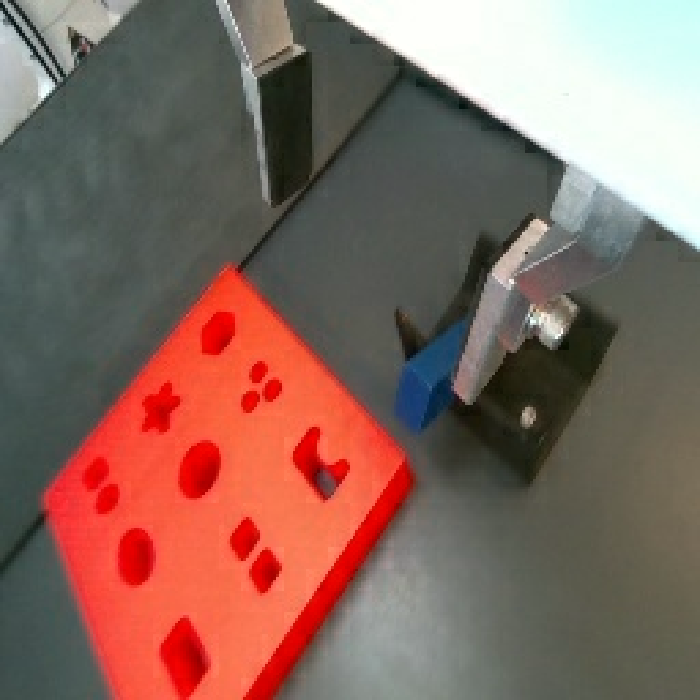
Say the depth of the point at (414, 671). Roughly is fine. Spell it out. thirty centimetres
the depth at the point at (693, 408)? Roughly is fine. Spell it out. thirty-one centimetres
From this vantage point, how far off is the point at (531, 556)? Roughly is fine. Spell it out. thirty centimetres
